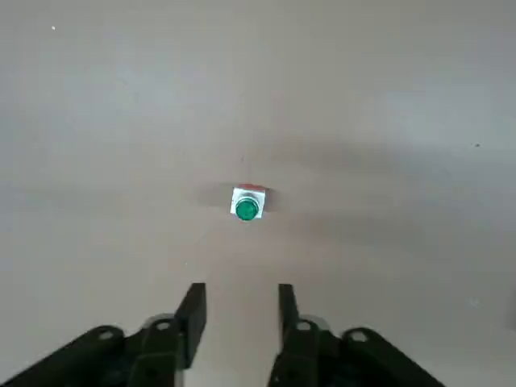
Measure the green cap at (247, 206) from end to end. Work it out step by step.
True span ≈ 2.5 cm
Endpoints: (247, 197), (247, 220)
Span in pixels = 220 - 197 = 23 px
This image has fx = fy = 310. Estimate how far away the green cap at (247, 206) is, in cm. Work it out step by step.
Depth = focal length * true span / span in pixels = 310 * 2.5 / 23 = 33.7 cm
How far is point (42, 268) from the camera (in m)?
0.427
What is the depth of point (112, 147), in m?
0.391
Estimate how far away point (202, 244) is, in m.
0.420
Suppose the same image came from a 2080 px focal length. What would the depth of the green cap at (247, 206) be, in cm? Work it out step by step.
Depth = focal length * true span / span in pixels = 2080 * 2.5 / 23 = 226.1 cm
